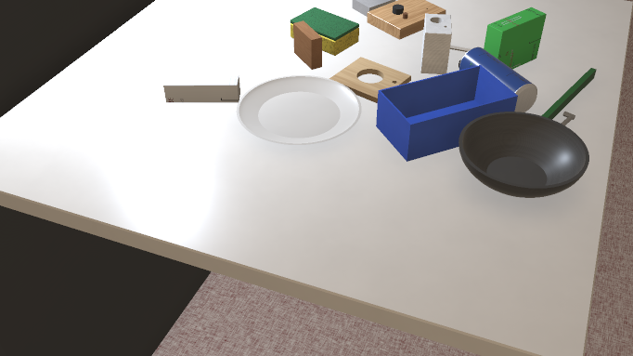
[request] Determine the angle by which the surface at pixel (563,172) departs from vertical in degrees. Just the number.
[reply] 50
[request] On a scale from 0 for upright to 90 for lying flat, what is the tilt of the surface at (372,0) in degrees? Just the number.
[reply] 89
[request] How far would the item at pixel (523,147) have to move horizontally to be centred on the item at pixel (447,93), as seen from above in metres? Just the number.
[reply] 0.141
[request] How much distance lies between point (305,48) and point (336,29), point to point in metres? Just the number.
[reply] 0.078
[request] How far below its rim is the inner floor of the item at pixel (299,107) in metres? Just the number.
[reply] 0.011
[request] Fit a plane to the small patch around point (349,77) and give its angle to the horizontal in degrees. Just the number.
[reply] 0
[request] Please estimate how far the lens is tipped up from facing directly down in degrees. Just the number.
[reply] 51
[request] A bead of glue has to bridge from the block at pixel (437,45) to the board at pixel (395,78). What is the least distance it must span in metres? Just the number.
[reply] 0.030
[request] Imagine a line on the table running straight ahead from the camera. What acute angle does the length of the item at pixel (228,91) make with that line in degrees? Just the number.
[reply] 89
